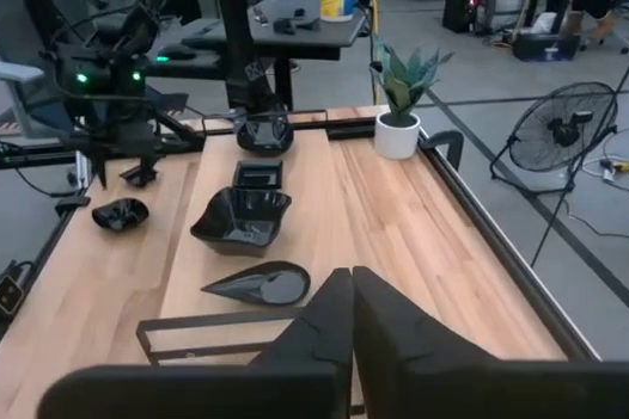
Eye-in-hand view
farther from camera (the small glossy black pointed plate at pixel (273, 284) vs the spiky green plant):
spiky green plant
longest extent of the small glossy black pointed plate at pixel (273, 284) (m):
0.089
